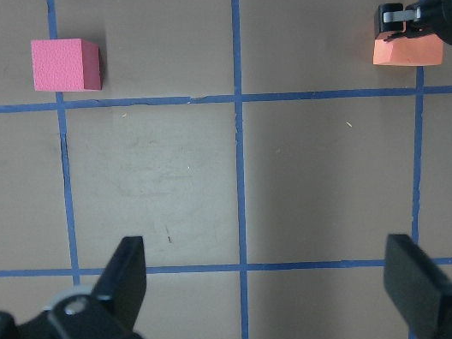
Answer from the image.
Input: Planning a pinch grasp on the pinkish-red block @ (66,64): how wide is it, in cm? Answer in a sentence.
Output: From the image, the width of the pinkish-red block @ (66,64) is estimated at 7.8 centimeters.
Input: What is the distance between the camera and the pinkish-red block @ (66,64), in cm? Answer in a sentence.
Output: Along the camera's viewing axis, the pinkish-red block @ (66,64) is 47.0 centimeters out.
